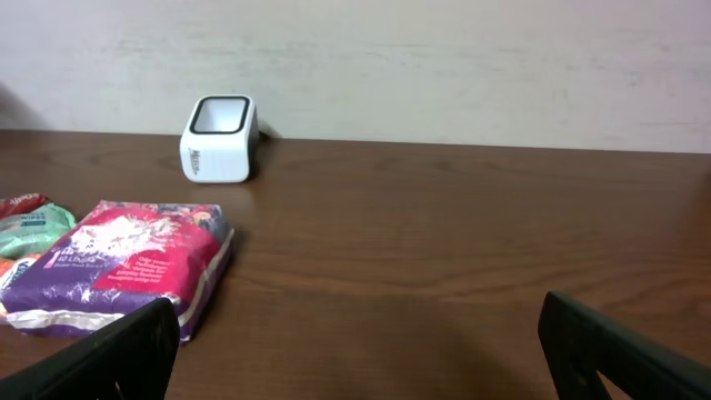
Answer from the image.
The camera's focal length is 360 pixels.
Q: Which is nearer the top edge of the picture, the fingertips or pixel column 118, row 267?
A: pixel column 118, row 267
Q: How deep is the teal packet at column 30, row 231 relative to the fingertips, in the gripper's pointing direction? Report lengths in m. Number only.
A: 0.216
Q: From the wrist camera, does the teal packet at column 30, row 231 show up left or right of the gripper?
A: left
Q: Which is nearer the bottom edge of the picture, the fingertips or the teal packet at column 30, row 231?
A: the fingertips
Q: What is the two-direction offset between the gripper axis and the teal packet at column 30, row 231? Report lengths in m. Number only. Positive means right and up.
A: [-0.302, -0.096]
